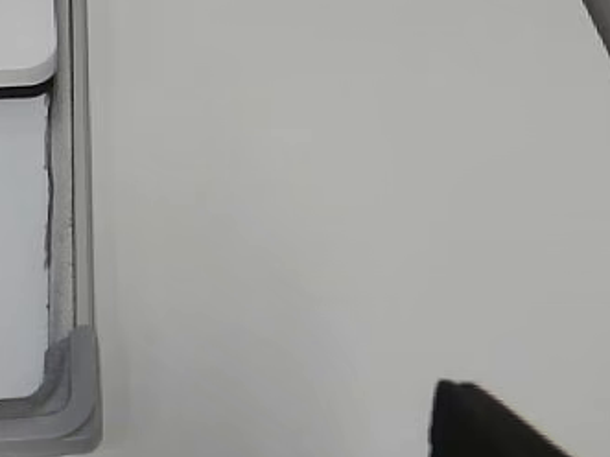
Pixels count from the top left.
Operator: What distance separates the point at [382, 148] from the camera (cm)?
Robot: 45.3 centimetres
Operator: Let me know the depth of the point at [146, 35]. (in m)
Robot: 0.478 metres
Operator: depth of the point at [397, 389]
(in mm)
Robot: 372 millimetres
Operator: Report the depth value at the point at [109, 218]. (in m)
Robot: 0.402 metres
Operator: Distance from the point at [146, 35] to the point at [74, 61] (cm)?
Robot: 4.7 centimetres
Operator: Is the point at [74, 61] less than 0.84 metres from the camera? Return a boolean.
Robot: true
